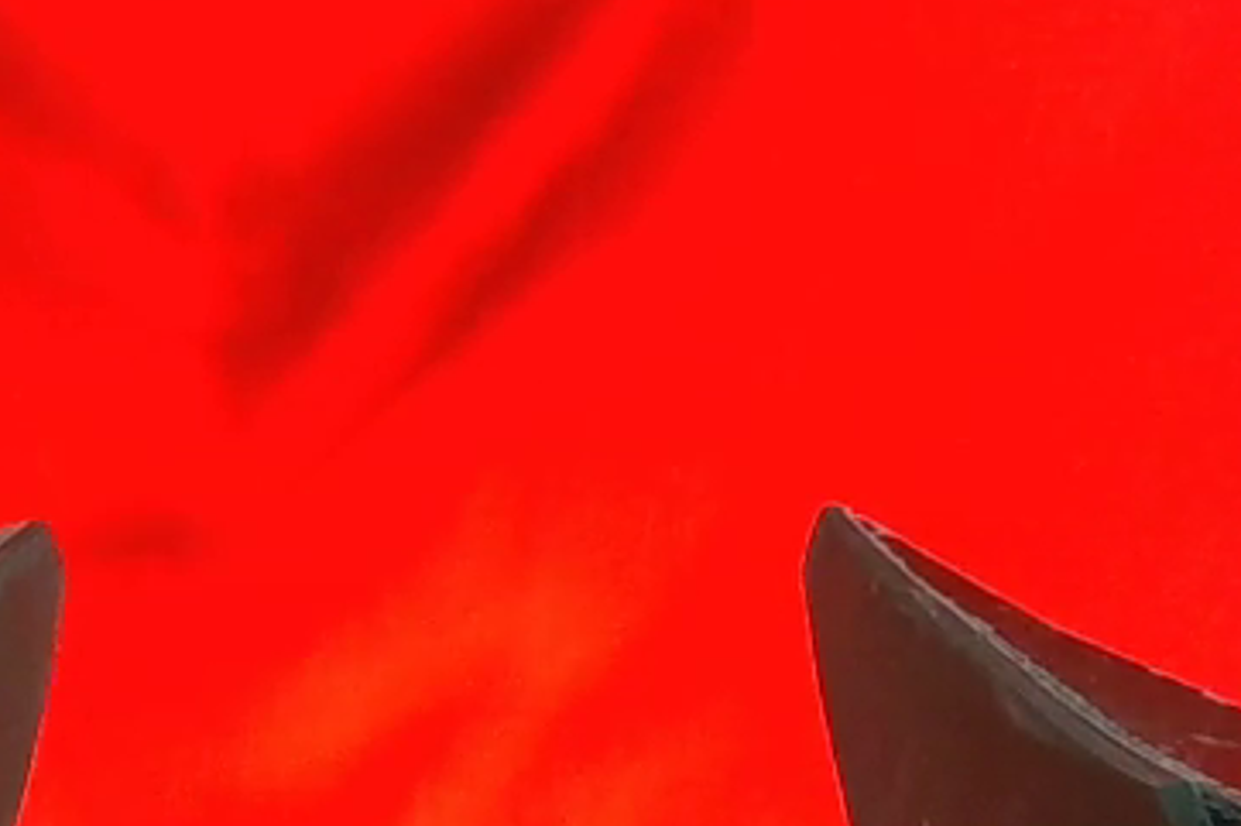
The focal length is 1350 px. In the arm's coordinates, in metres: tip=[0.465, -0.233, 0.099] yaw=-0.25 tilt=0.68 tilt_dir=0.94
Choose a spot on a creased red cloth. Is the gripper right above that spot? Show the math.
Creased red cloth: at (354, 179)
Going straight down, the gripper lands at: (284, 380)
Offset right in the image ≈ 0.013 m
Offset up in the image ≈ 0.033 m
Image right, in the arm's axes = (cos(yaw), sin(yaw)) = (cos(-0.25), sin(-0.25)) = (0.969, -0.247)
Image up, in the arm's axes = (-sin(yaw), cos(yaw)) = (0.247, 0.969)
Move = offset right × image right + offset up × image up = 0.013 × (0.969, -0.247) + 0.033 × (0.247, 0.969) = (0.021, 0.029) m
Target = tip + move = (0.465, -0.233) + (0.021, 0.029) = (0.486, -0.204) m
Length of the move = √(0.021² + 0.029²) = 0.036 m
Lined up (within 0.02 m)? 0.036 ≥ 0.02, so no
